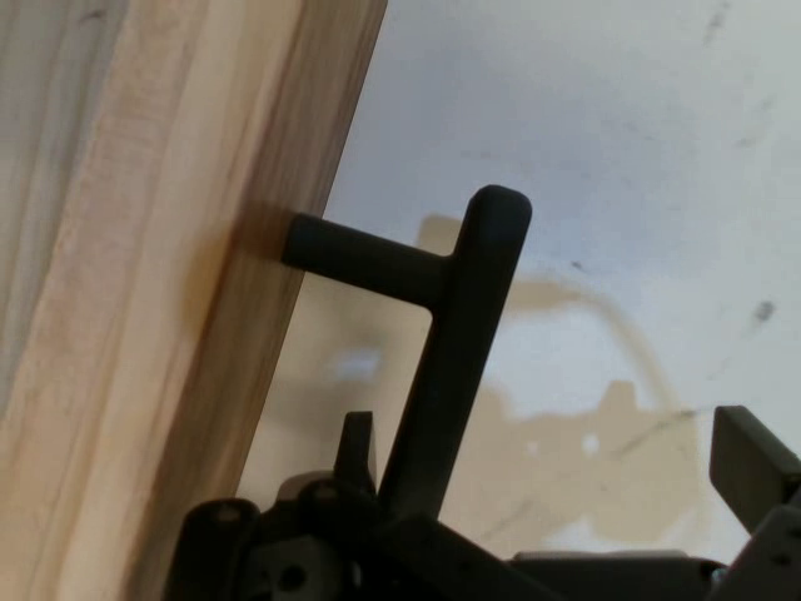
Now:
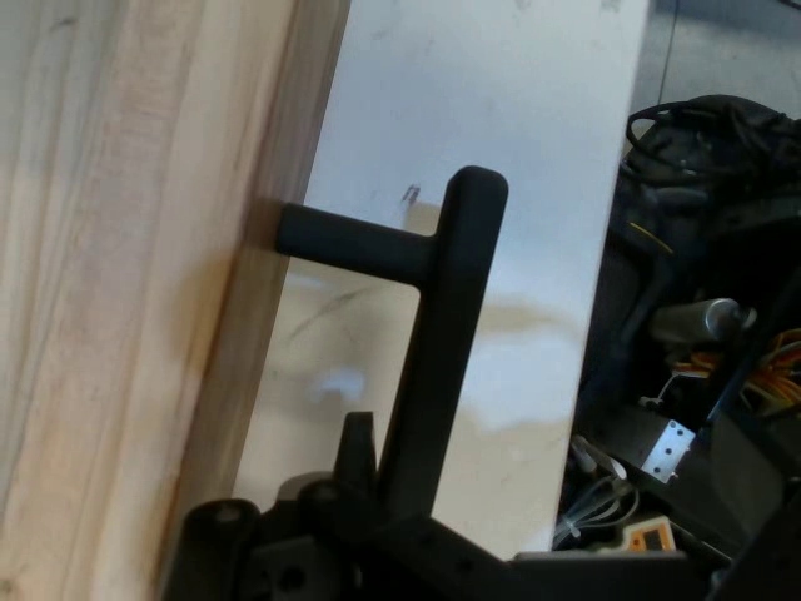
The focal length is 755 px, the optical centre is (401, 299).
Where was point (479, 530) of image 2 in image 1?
out of view
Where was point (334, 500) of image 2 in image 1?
on the gripper
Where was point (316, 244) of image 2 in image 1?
moved
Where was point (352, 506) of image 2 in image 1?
on the gripper
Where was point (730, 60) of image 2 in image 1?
out of view
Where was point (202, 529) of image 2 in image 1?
on the gripper
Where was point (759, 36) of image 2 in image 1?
out of view
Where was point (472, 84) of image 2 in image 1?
out of view
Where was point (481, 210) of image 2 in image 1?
moved
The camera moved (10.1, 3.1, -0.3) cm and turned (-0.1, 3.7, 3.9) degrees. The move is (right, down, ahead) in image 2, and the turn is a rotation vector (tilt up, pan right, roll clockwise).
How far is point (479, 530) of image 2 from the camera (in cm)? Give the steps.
Match in image 1: out of view, so can't triangulate
Depth ≈ 26.6 cm
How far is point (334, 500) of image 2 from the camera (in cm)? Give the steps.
Match in image 1: it moves with the camera, so can't triangulate
Depth ≈ 12.3 cm
